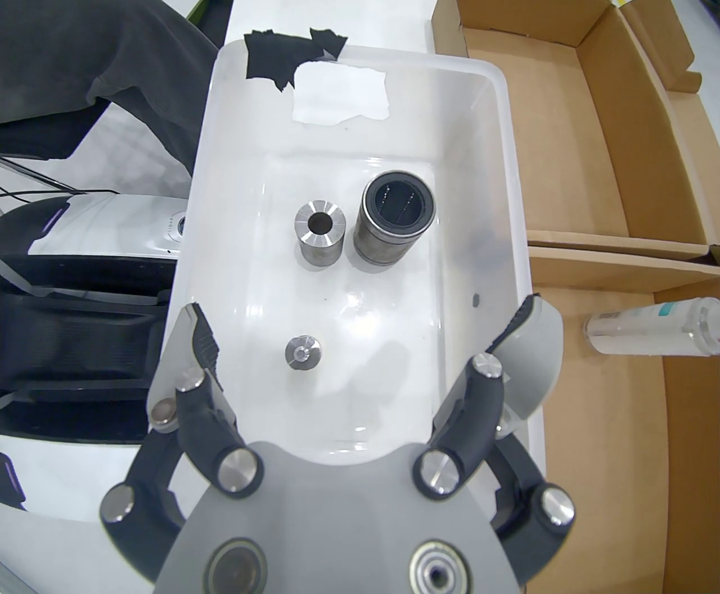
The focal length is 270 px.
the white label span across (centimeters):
4.5
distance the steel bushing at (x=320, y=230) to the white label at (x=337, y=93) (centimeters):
10.7
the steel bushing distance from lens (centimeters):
20.3
